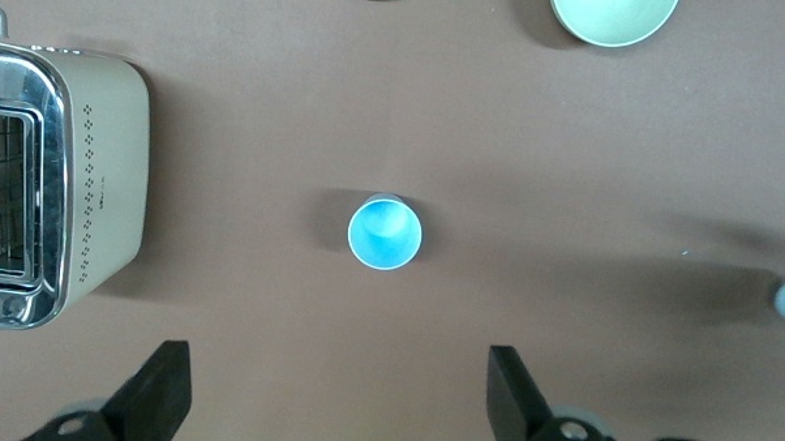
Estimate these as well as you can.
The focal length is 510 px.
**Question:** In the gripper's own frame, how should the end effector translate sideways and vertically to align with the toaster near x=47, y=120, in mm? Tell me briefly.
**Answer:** Move 261 mm to the left and 91 mm up.

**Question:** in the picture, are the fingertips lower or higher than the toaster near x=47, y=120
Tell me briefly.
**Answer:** The fingertips are lower in the picture.

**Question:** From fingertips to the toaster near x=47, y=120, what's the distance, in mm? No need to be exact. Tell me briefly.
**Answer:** It measures 381 mm.

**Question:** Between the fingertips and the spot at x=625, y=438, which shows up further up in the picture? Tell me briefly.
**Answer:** The fingertips are further up in the picture.

